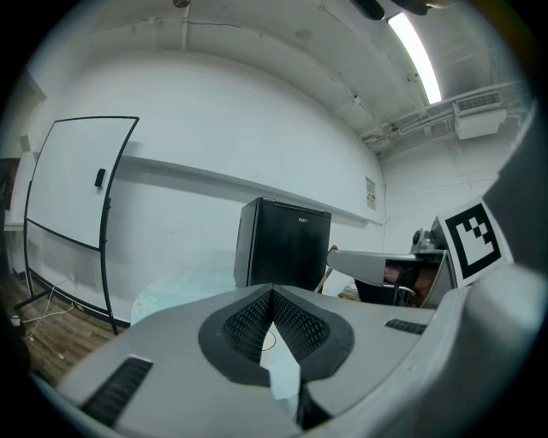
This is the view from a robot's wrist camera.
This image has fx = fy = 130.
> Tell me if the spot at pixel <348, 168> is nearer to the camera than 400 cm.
Yes.
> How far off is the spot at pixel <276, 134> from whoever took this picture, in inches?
About 43.8 in.
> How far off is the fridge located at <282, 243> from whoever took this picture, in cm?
About 52.4 cm.
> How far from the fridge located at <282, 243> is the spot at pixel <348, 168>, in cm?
About 171.6 cm.
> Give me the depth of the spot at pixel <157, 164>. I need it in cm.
About 72.9 cm.
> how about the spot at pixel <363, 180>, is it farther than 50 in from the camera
Yes.
